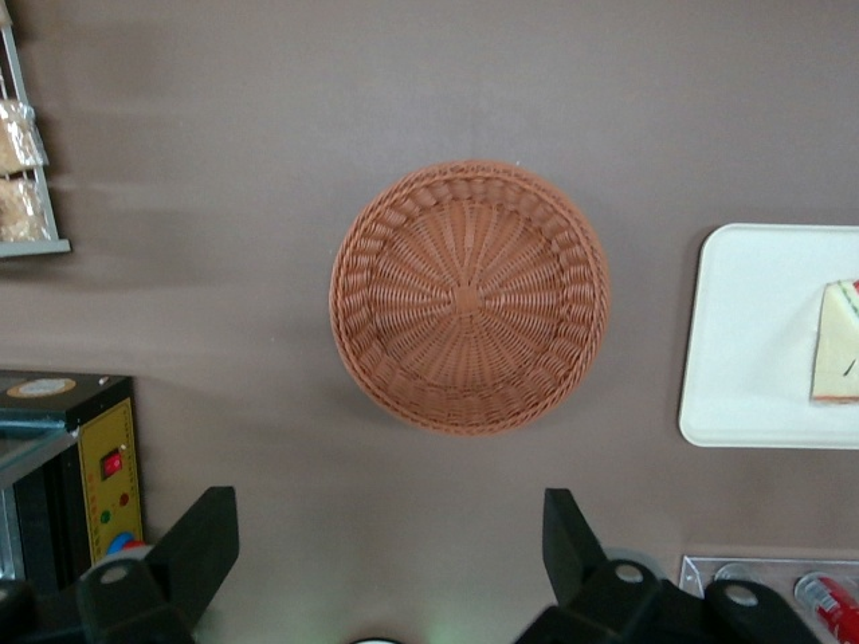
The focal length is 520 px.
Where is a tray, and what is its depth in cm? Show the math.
Position in the image: (752, 337)
Edges: (768, 446), (772, 226)
Size in the image = sqrt((772 - 768)^2 + (446 - 226)^2) = 220 px
True size ≈ 26.7 cm
Depth = focal length * true size / size in the image = 520 * 26.7 / 220 = 63.1 cm
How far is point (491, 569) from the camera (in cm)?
67.7
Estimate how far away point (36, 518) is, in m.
0.510
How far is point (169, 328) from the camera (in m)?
0.609
